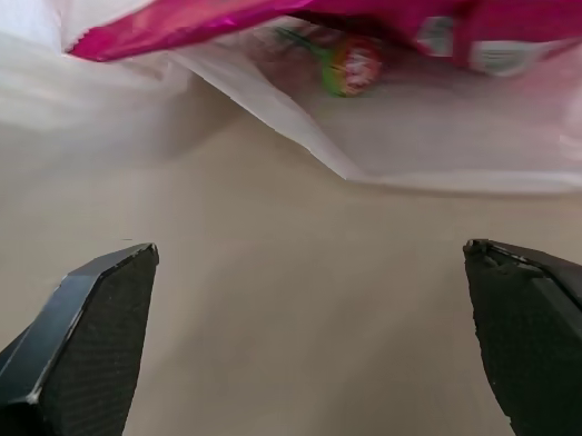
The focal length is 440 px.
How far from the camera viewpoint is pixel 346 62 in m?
0.179

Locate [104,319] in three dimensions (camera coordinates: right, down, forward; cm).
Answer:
(-3.1, 1.7, 7.0)

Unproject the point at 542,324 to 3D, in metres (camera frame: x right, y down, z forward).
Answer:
(0.040, 0.017, 0.071)

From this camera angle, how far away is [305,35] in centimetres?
20.7

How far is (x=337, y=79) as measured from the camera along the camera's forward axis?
18.2cm

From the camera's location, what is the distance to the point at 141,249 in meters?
0.094

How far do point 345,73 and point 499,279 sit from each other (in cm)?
11.9

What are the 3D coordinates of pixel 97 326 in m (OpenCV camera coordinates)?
(-0.030, 0.017, 0.067)

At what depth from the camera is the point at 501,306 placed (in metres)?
0.083

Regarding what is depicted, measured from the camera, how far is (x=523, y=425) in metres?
0.073

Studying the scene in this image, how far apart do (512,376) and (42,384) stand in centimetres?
7.5

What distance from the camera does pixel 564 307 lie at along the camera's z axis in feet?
0.222

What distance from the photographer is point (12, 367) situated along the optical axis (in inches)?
2.21

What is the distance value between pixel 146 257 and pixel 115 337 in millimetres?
25

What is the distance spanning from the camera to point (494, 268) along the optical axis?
3.41 inches
